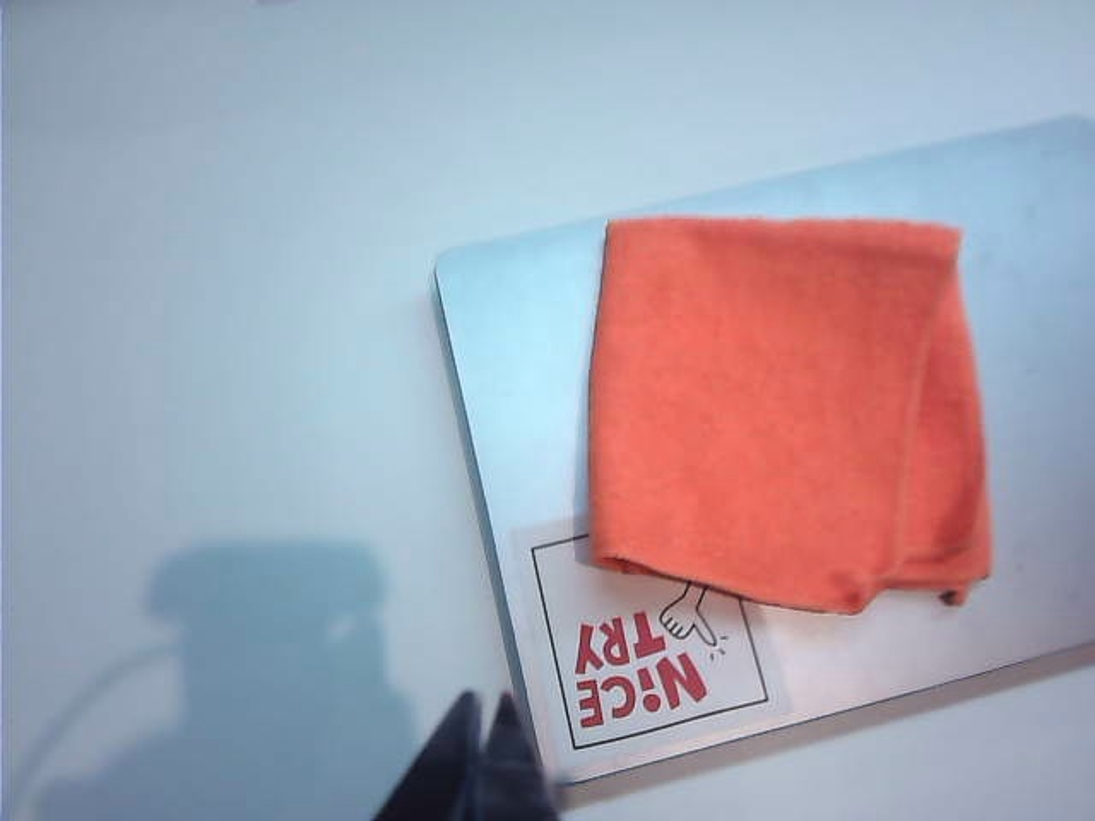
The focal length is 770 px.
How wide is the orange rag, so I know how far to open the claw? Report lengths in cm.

15.6 centimeters

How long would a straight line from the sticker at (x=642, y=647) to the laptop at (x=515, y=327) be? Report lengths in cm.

14.3 centimeters

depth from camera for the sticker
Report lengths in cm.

30.0 centimeters

